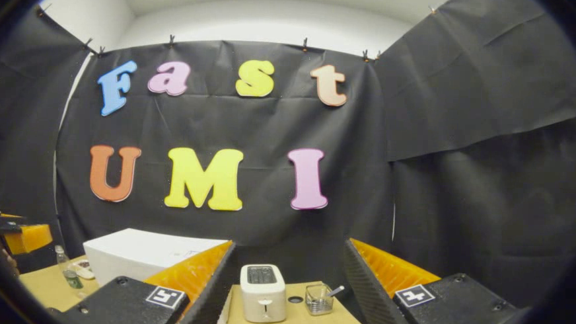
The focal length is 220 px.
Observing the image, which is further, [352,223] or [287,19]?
[287,19]

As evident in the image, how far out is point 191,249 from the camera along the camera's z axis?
0.548 meters

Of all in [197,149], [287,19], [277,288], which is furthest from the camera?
[287,19]

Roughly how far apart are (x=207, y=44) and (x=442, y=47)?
48.23 inches

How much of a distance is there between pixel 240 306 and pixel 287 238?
1.281ft

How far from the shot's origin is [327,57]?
1134mm

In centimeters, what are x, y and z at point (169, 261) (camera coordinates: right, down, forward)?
(-30.0, 28.9, 42.3)

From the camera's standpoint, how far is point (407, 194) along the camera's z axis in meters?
0.837

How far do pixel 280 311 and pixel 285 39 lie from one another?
1.589 m

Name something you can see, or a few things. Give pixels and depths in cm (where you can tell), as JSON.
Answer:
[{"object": "small bottle", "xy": [67, 272]}, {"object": "microwave oven", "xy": [141, 255], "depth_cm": 41.7}, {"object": "white toaster", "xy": [262, 293], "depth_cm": 44.4}, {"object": "utensil", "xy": [318, 299], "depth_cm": 51.3}]

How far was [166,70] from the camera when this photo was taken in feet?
2.996

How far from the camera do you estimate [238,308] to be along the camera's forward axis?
523 millimetres

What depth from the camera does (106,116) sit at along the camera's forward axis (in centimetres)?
75.6

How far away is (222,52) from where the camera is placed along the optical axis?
1.009 metres

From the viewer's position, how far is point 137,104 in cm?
84.1

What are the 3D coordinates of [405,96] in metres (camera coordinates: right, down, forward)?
(0.579, -0.365, 0.884)

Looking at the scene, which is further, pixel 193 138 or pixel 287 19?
pixel 287 19

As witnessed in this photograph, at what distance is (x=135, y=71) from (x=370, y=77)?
137.2 centimetres
